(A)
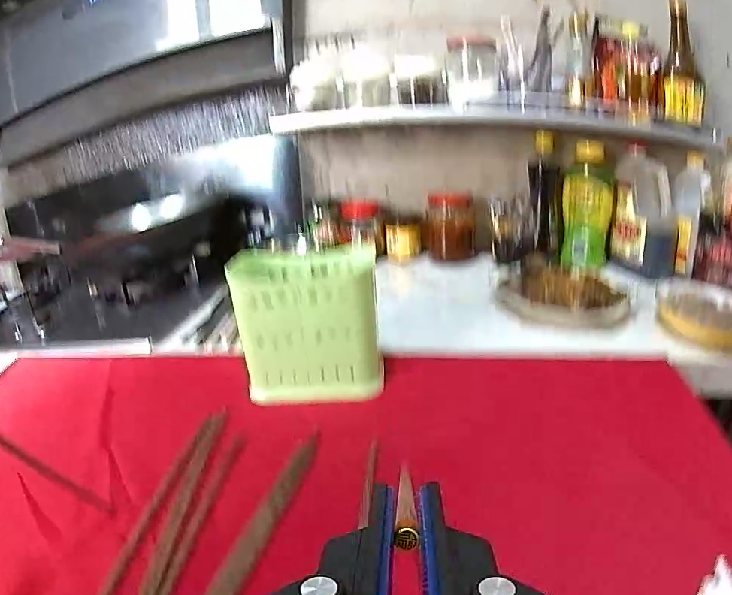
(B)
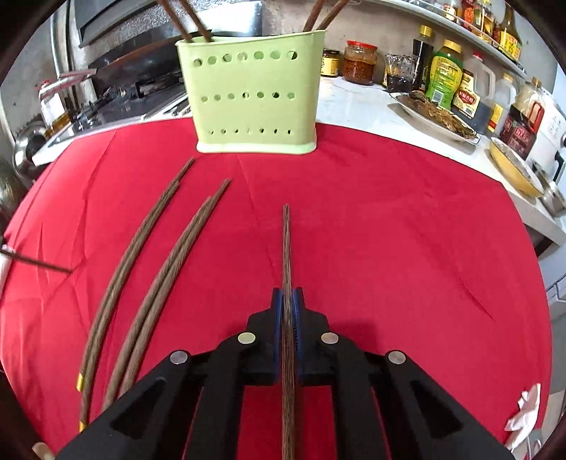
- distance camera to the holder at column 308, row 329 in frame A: 0.437 m
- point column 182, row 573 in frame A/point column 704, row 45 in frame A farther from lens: point column 704, row 45 in frame A
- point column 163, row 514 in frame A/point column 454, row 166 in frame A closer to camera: point column 163, row 514 in frame A
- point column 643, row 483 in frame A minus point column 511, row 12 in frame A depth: -0.436 m
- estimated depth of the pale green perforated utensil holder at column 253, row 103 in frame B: 0.177 m
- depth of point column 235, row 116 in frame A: 0.896 m
